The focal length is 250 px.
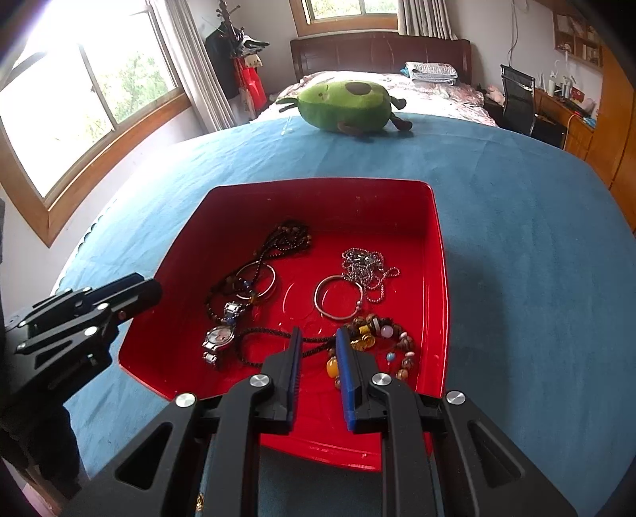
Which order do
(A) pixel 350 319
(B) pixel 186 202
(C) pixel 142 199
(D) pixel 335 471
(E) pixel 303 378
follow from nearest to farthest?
1. (D) pixel 335 471
2. (E) pixel 303 378
3. (A) pixel 350 319
4. (B) pixel 186 202
5. (C) pixel 142 199

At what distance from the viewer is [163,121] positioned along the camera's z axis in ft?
4.108

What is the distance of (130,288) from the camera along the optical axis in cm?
12.0

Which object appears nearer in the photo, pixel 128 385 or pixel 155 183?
pixel 128 385

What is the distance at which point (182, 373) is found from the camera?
208 millimetres

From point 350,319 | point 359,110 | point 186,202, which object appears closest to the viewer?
point 350,319

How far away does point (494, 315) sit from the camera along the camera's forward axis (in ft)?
0.600

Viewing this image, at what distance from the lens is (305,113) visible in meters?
0.411

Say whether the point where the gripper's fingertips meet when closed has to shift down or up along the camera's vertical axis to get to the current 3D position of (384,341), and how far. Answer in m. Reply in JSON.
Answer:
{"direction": "down", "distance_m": 0.022}

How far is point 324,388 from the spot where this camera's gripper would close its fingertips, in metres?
0.080

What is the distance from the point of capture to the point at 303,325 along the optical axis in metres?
0.220

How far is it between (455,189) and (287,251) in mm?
239

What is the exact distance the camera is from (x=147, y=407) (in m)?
0.188

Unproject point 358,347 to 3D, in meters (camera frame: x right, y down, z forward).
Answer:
(0.034, 0.063, 0.193)

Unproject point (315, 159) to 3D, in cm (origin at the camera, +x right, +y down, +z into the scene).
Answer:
(-0.4, -18.6, 37.7)

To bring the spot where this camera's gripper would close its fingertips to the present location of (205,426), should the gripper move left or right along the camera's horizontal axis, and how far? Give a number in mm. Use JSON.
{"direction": "left", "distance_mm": 38}

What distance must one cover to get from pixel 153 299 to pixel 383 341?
17.9 centimetres

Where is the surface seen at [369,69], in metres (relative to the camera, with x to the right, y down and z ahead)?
(0.509, -1.983, 1.752)

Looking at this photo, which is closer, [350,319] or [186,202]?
[350,319]

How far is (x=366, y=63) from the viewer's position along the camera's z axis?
170.8 centimetres

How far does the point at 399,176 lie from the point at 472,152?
0.176 m

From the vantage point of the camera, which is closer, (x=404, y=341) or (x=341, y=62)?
(x=404, y=341)

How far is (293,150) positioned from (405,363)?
0.399 metres

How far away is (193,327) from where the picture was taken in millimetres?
238

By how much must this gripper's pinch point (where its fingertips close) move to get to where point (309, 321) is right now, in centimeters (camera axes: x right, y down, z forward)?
(-0.9, 1.0, 9.2)

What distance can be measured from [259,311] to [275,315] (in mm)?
19

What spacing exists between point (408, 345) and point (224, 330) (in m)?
0.168
